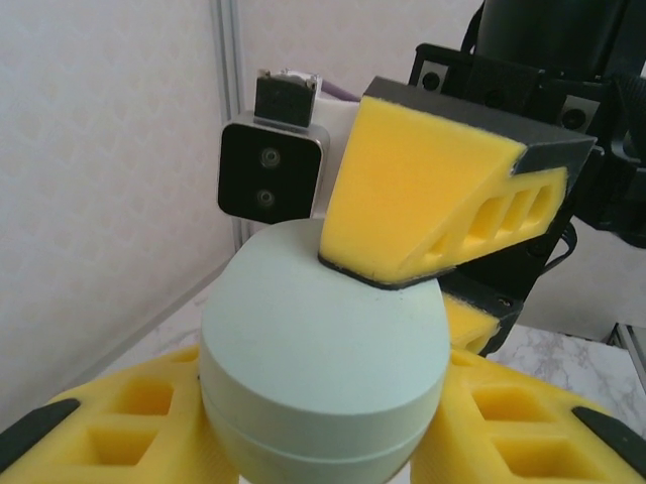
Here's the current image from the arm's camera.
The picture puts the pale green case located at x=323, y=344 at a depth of 6 cm.
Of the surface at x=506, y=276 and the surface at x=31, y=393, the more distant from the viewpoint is the surface at x=31, y=393.
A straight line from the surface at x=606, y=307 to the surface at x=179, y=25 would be 83 cm long.
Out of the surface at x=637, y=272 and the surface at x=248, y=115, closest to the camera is the surface at x=248, y=115.
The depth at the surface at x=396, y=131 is 7 cm.
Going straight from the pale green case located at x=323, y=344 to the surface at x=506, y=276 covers 10 cm.
